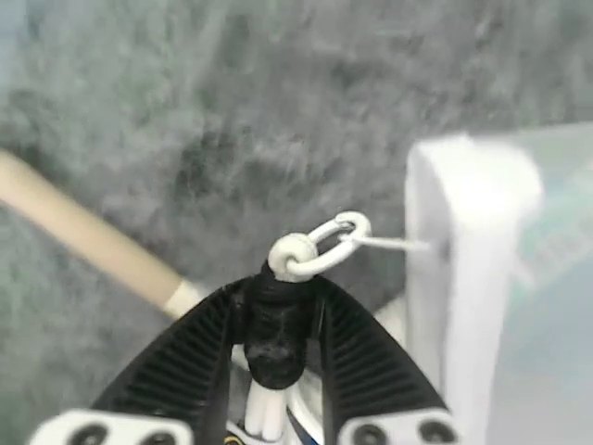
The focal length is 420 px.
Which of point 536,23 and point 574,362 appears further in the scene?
point 574,362

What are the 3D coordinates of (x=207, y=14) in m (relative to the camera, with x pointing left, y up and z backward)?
(0.023, 0.049, -0.099)

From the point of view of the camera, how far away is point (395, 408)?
0.269 feet

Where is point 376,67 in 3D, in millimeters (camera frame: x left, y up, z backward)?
(-18, 39, -104)

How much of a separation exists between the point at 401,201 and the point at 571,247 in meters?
0.050

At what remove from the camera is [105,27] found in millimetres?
99

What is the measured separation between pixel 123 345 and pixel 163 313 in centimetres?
1.9

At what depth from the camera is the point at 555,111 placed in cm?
10.9

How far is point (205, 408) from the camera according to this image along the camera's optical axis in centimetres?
8.1

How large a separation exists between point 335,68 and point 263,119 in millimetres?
22

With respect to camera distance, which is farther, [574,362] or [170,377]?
[574,362]

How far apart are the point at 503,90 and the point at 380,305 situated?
6.9 centimetres

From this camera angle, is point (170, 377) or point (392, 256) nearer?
point (170, 377)

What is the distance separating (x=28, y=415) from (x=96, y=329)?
4.8 cm

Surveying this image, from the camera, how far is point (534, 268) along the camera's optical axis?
123mm

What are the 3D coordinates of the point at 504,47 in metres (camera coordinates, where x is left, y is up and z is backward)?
(-0.049, 0.043, -0.103)

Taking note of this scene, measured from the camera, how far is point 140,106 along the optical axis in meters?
0.106

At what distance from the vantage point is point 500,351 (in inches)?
5.28

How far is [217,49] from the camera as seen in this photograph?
102 mm

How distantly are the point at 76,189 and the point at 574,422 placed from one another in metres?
0.179

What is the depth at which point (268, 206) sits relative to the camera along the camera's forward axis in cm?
11.7
